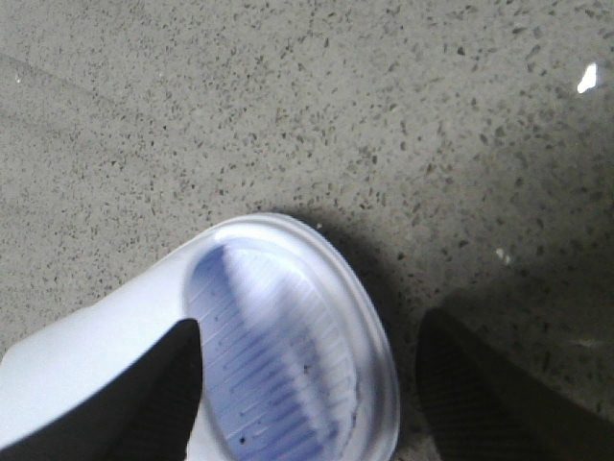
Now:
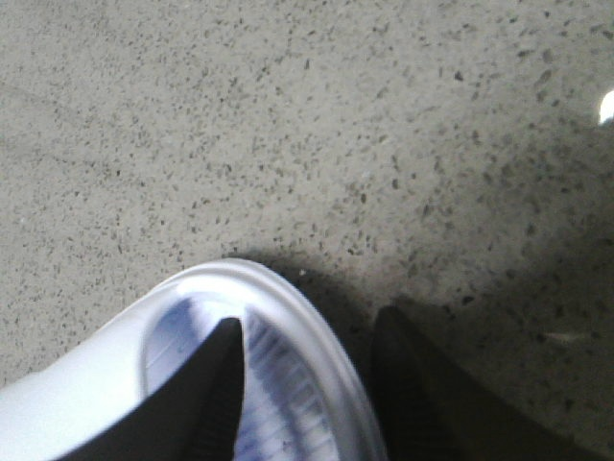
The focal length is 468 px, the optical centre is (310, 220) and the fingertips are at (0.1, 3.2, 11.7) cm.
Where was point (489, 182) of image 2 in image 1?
[485, 142]
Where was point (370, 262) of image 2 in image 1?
[379, 215]
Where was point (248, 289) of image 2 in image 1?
[280, 235]
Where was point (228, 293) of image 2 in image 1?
[261, 239]
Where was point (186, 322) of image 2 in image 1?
[219, 268]
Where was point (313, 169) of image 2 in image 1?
[330, 135]
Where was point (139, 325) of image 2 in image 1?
[182, 265]
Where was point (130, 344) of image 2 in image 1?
[173, 278]
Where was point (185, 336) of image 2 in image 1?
[218, 281]
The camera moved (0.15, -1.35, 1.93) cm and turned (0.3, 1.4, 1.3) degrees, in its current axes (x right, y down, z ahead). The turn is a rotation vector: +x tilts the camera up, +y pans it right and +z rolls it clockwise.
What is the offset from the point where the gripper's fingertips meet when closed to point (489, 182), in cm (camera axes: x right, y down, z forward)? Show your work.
Same point in image 1: (485, 142)
Lens distortion: small
Corrected for the turn = (485, 142) rotated by (-0.3, -1.4, -1.3) degrees = (470, 141)
Parallax in y = 141 − 182 = -41 px
Pixels from centre = 141 − 220 = -79 px
Depth = (focal length × move down − pixels from centre × move ahead) / parallax = (468 × (-1.35) − (-79) × 1.93) / (-41) = (-631.8 − (-152.47)) / (-41) = -479.33 / (-41) = 11.7 cm
Right of the camera = (x − centre x) × depth / focal length = (489 − 310) × 11.7 / 468 = 4.5 cm
Down from the camera = (y − centre y) × depth / focal length = (182 − 220) × 11.7 / 468 = -0.9 cm
Offset = (right, down, depth) − fingertips = (4.5, -0.9, 11.7) − (0.1, 3.2, 11.7) = (4.4, -4.1, 0.0) cm
Between the fingers? no
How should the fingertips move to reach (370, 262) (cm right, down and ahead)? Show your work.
Same point in image 1: (379, 215)
Lens distortion: small
Corrected for the turn = (379, 215) rotated by (-0.3, -1.4, -1.3) degrees = (367, 216)
Parallax in y = 216 − 262 = -46 px
Pixels from centre = 216 − 220 = -4 px
Depth = (focal length × move down − pixels from centre × move ahead) / parallax = (468 × (-1.35) − (-4) × 1.93) / (-46) = (-631.8 − (-7.72)) / (-46) = -624.08 / (-46) = 13.6 cm
Right of the camera = (x − centre x) × depth / focal length = (370 − 310) × 13.6 / 468 = 1.7 cm
Down from the camera = (y − centre y) × depth / focal length = (262 − 220) × 13.6 / 468 = 1.2 cm
Offset = (right, down, depth) − fingertips = (1.7, 1.2, 13.6) − (0.1, 3.2, 11.7) = (1.6, -2.0, 1.9) cm
Between the fingers? no
